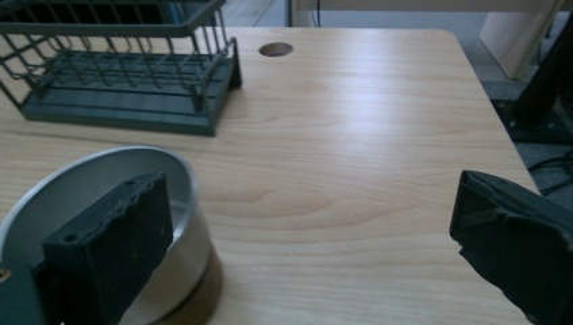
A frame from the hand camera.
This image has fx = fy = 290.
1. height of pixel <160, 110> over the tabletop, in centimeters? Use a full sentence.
Pixel <160, 110> is 1.8 cm above the tabletop.
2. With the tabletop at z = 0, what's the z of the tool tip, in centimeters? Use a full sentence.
The tool tip's height over the tabletop is 9.5 cm.
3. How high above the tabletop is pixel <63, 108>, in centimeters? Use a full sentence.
Pixel <63, 108> is 1.6 cm above the tabletop.
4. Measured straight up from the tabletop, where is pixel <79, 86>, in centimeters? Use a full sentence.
Measured up from the tabletop, pixel <79, 86> is at 2.7 cm.
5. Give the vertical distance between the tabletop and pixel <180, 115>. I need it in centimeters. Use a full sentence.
Measured up from the tabletop, pixel <180, 115> is at 1.6 cm.
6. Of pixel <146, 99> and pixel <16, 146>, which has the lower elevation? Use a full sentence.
The one that's lower is pixel <16, 146>.
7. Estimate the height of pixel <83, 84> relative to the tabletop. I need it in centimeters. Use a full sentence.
Pixel <83, 84> is 2.9 cm above the tabletop.
